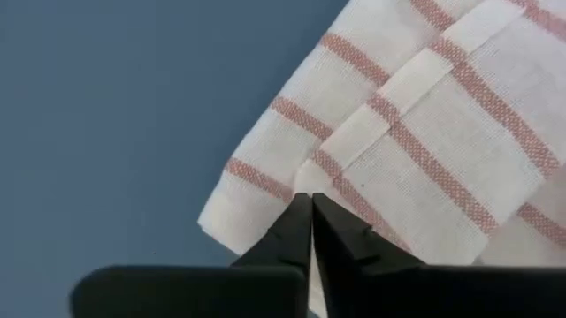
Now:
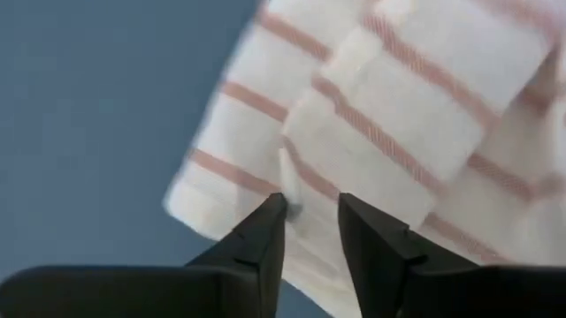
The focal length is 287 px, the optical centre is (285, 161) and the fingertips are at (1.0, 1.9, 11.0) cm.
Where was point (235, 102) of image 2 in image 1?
[282, 118]
